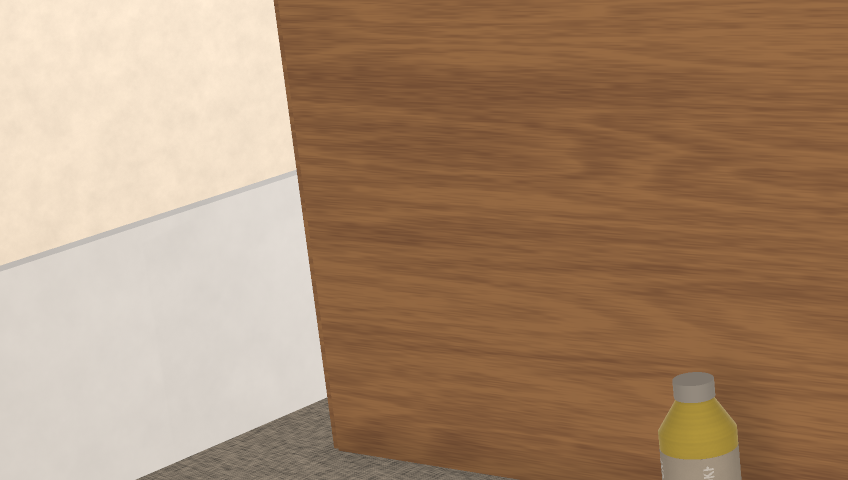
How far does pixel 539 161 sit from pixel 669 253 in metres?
0.13

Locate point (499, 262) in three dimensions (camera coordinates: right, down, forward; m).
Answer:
(0.060, 0.018, 1.637)

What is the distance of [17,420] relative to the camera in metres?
2.02

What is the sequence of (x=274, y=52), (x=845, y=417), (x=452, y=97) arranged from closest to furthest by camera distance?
(x=845, y=417) < (x=452, y=97) < (x=274, y=52)

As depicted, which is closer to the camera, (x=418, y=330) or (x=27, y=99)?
(x=418, y=330)

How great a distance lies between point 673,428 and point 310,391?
2.803ft

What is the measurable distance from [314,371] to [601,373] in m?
0.73

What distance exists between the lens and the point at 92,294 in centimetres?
206.5

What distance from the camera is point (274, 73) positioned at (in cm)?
489.8

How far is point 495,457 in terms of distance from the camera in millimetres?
1696

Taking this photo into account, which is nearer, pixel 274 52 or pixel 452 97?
pixel 452 97

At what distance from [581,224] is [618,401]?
0.468ft

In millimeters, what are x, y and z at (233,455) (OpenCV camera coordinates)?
(-167, 189, 1820)

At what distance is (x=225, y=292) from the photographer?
7.176 feet

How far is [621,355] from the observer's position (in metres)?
1.59

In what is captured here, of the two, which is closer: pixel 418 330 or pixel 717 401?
pixel 717 401

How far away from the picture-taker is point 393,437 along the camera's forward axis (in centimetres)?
175.8

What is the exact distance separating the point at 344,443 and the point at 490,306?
0.22 meters

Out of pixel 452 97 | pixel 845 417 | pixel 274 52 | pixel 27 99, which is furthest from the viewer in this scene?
pixel 274 52

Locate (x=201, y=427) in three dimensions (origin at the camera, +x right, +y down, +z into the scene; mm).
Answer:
(-235, 198, 2183)

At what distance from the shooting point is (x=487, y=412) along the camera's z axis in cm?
168.7

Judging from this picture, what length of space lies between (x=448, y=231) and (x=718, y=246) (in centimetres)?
24.5

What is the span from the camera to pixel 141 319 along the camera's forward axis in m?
2.11
